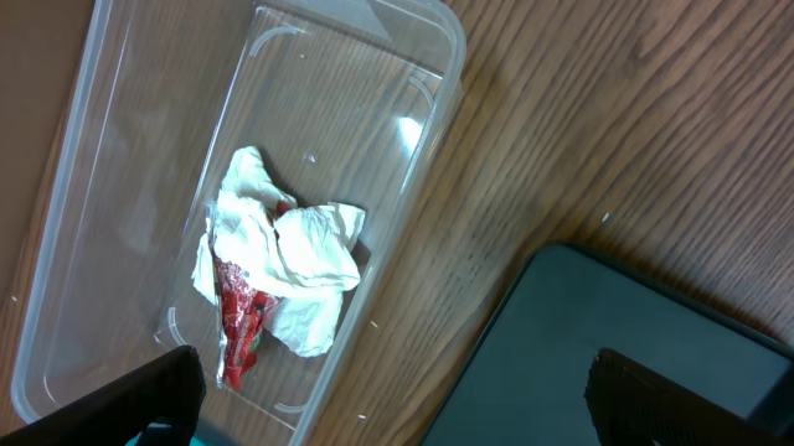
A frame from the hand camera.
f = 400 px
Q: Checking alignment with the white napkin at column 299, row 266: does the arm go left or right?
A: left
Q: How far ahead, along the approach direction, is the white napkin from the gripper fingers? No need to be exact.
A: 15 cm
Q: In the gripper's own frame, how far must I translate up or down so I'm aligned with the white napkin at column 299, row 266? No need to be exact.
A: down 6 cm
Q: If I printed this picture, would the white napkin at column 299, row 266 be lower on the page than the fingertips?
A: no
